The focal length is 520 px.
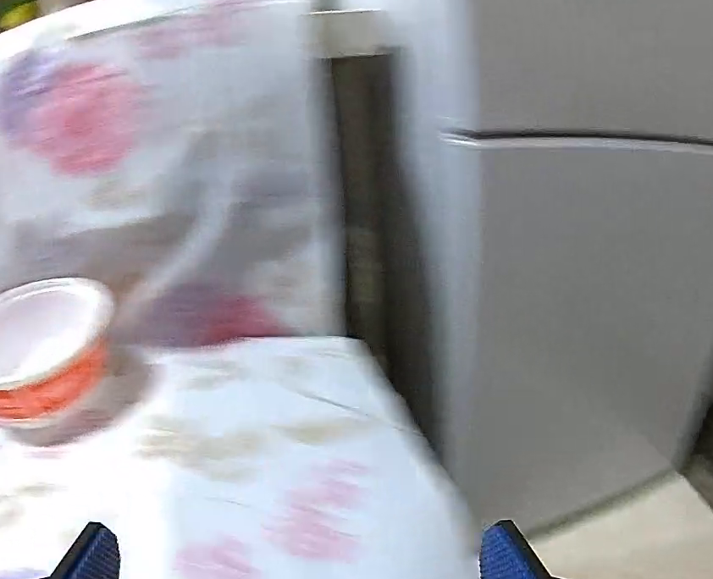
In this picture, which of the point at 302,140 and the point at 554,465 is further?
the point at 554,465

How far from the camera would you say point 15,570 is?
220 millimetres

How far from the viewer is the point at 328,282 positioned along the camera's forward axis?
0.469 m

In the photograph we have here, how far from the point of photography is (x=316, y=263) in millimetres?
464

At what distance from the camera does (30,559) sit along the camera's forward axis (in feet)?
0.751

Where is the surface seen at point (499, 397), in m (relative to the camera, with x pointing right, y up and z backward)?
(0.166, -0.119, -0.578)

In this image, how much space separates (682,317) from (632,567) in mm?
391

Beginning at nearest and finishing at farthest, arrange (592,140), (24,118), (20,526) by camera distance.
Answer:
(20,526), (24,118), (592,140)

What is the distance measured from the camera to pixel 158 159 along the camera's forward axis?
0.416m

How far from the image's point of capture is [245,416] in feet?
1.150

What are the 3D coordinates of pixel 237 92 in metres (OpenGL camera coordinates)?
(-0.095, 0.171, -0.416)

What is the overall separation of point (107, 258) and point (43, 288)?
0.069 metres

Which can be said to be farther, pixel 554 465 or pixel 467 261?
pixel 554 465

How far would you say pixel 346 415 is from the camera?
0.338m

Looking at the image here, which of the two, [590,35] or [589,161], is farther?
[589,161]

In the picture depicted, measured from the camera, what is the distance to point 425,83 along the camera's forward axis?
497mm

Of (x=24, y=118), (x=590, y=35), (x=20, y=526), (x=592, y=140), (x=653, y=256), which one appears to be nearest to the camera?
(x=20, y=526)

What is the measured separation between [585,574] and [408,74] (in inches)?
28.60

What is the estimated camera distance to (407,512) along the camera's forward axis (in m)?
0.252

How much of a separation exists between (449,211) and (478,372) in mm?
175

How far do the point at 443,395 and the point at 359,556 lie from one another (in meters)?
0.397

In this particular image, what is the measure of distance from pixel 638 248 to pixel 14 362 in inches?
26.51

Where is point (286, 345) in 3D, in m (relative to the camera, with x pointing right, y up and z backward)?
(-0.060, -0.048, -0.444)
